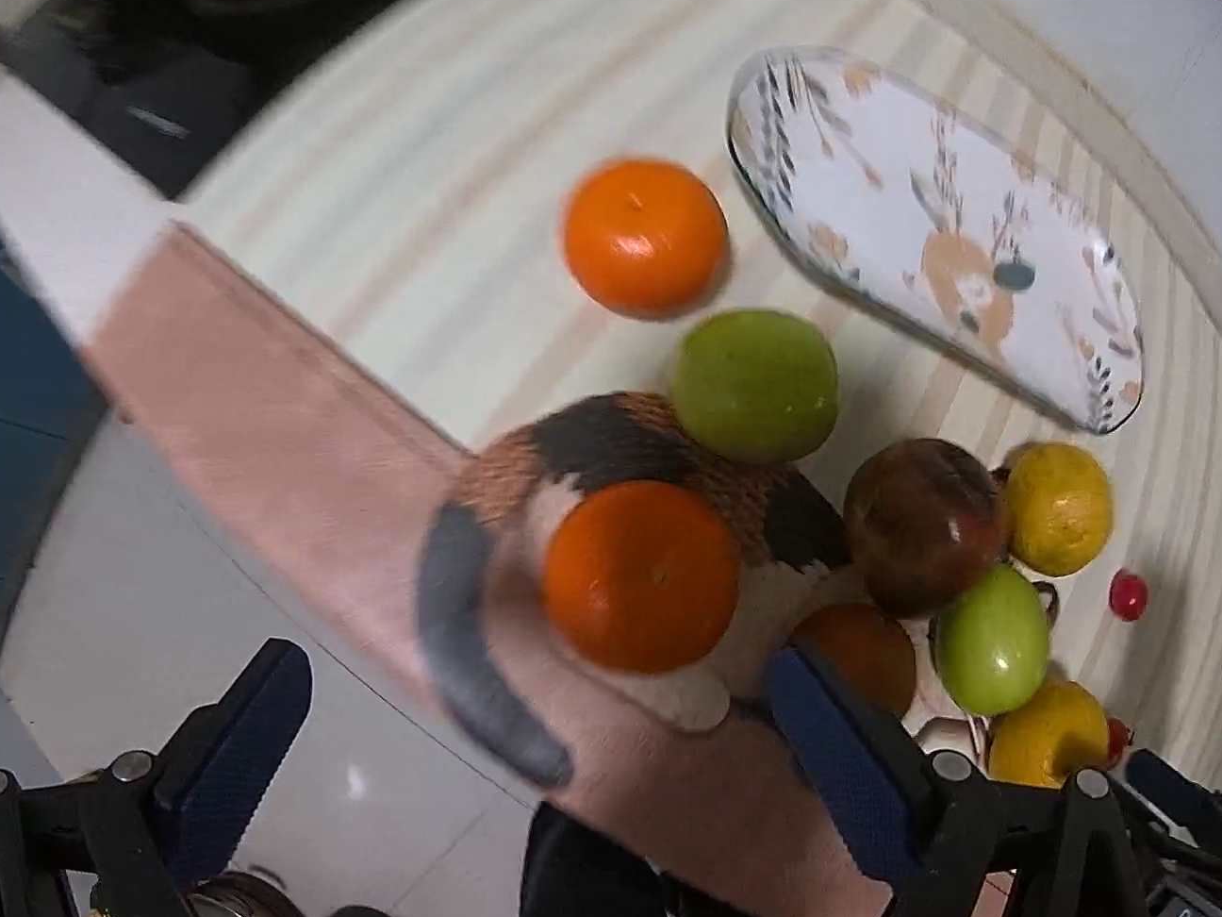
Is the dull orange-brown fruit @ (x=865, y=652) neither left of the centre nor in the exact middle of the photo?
yes
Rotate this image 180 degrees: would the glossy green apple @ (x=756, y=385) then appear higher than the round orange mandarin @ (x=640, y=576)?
no
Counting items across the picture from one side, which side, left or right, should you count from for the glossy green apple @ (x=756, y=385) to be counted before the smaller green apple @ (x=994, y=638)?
left
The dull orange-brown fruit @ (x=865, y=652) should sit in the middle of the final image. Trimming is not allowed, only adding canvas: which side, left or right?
right
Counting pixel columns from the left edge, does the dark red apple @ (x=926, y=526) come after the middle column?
yes
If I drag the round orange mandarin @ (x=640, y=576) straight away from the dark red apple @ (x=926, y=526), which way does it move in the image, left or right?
left
